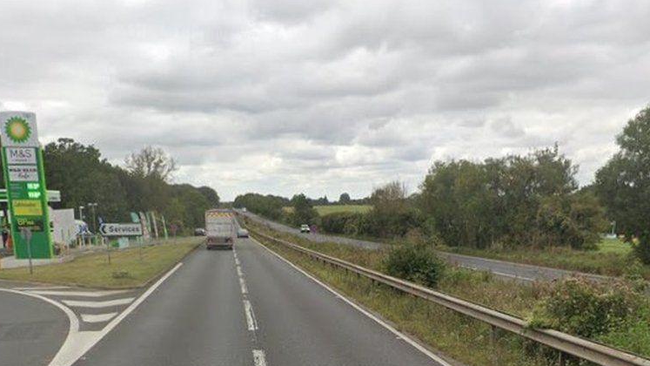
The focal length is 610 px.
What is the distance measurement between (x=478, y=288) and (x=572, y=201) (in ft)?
93.8

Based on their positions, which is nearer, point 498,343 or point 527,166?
point 498,343

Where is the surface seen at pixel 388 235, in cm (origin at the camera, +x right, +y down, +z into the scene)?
(729, 607, 6998)

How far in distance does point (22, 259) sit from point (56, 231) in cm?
2416

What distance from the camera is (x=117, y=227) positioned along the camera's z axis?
31.9m

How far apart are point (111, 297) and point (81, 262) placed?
1948 centimetres

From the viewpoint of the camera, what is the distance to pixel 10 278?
27583mm

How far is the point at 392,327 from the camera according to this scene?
13.0 meters

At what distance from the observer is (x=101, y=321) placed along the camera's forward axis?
45.4 feet

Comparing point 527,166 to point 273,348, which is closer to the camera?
point 273,348

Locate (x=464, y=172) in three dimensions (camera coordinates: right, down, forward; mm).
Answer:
(11914, -916, 52430)

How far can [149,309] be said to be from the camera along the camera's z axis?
15769 mm

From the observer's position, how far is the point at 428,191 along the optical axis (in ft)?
195

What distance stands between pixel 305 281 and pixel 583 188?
2866 cm

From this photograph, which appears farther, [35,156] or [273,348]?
[35,156]

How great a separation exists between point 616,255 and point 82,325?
29.4 m

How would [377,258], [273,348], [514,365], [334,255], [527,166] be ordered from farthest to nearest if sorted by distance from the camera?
[527,166], [334,255], [377,258], [273,348], [514,365]

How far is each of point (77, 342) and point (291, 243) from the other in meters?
39.3

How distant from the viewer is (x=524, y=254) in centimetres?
3986

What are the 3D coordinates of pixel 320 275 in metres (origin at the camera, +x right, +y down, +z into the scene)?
(-0.19, 3.98, 25.99)

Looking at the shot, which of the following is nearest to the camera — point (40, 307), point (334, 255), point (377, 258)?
point (40, 307)

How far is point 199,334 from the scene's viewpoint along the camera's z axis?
1192 centimetres

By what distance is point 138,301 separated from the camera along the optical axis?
57.2ft
